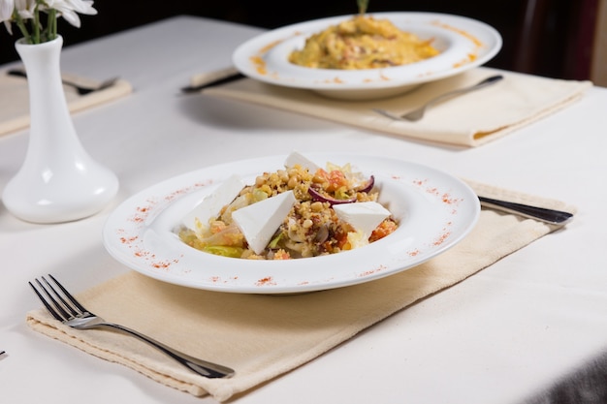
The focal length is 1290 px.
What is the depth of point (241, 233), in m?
0.998
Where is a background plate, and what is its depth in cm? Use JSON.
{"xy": [370, 82], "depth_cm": 134.4}
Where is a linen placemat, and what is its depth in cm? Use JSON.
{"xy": [274, 317], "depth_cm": 94.8}
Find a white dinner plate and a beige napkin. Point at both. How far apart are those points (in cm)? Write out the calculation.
White dinner plate: pixel (397, 252), depth ≈ 94.6 cm
Beige napkin: pixel (442, 117), depth ≈ 132.4 cm
Gap in the image plane ≈ 14.4 cm
Depth gap = 132.4 - 94.6 = 37.8 cm
Straight-line distance = √(gap in the image plane² + depth gap²) = √(14.4² + 37.8²) = 40.4 cm
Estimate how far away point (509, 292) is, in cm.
95.7
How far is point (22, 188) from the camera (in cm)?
116.6
